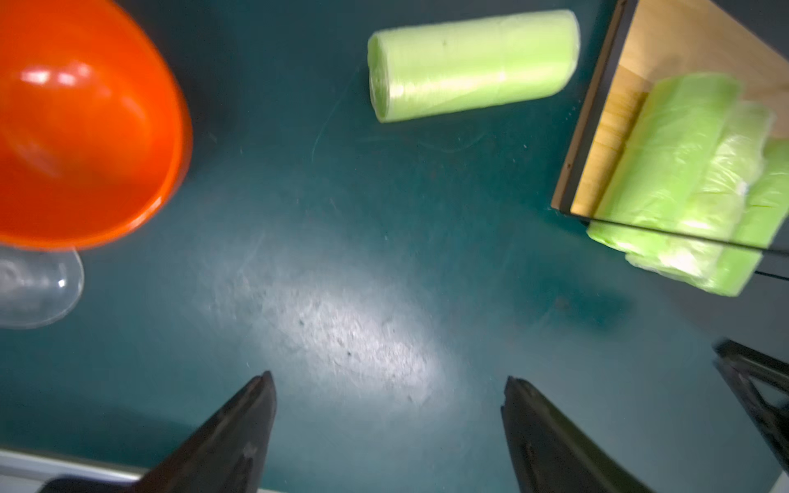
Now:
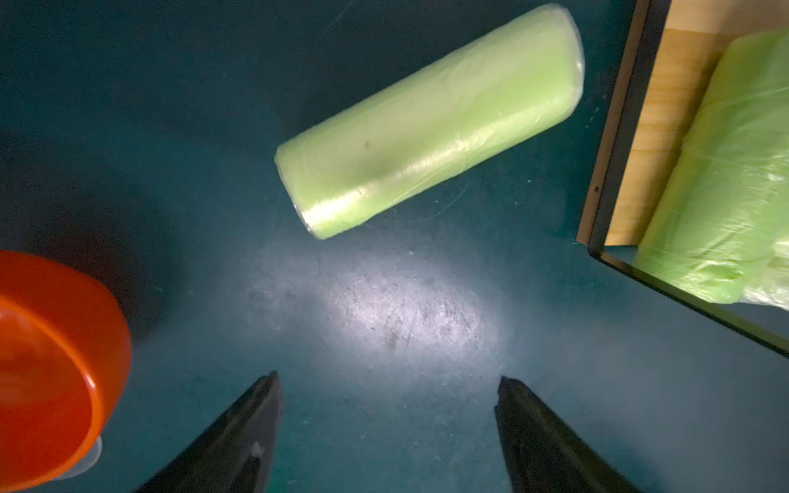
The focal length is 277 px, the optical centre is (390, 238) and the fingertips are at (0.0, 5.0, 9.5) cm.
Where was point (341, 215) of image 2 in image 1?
[412, 99]
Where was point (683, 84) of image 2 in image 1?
[626, 105]
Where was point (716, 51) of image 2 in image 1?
[645, 91]
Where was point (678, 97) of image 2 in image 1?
[623, 113]
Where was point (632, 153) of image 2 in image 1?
[594, 142]
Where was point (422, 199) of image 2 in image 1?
[452, 136]
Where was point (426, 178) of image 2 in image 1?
[472, 94]
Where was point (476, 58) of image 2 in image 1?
[518, 18]
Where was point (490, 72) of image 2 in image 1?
[527, 30]
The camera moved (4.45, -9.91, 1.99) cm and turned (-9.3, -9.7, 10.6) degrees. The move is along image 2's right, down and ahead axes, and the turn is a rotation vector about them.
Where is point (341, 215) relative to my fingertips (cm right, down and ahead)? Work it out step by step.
Match in image 1: (412, 99)
Lens distortion: small
Without the rotation = (412, 99) rotated by (9.3, 9.7, -10.6) degrees = (431, 27)
Shift in y = 27 - 215 = -188 px
Pixels from centre = 27 - 238 = -211 px
Depth = (focal length * move down - pixels from centre * move ahead) / shift = (277 * (-9.91) - (-211) * 1.99) / (-188) = (-2745.07 - (-419.89)) / (-188) = -2325.18 / (-188) = 12.4 cm
Right of the camera = (x - centre x) * depth / focal length = (341 - 390) * 12.4 / 277 = -2.2 cm
Down from the camera = (y - centre y) * depth / focal length = (215 - 238) * 12.4 / 277 = -1.0 cm
Offset = (right, down, depth) - fingertips = (-2.2, -1.0, 12.4) - (0.0, 5.0, 9.5) = (-2.2, -6.0, 2.9) cm
Between the fingers? no
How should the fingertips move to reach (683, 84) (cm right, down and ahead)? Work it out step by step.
Match in image 1: (626, 105)
Lens distortion: small
Without the rotation = (626, 105) rotated by (9.3, 9.7, -10.6) degrees = (717, -52)
Shift in y = -52 - 84 = -136 px
Pixels from centre = -52 - 238 = -290 px
Depth = (focal length * move down - pixels from centre * move ahead) / shift = (277 * (-9.91) - (-290) * 1.99) / (-136) = (-2745.07 - (-577.1)) / (-136) = -2167.97 / (-136) = 15.9 cm
Right of the camera ~ 16.9 cm
Down from the camera ~ -8.3 cm
Offset = (right, down, depth) - fingertips = (16.9, -8.3, 15.9) - (0.0, 5.0, 9.5) = (16.9, -13.3, 6.4) cm
Between the fingers? no
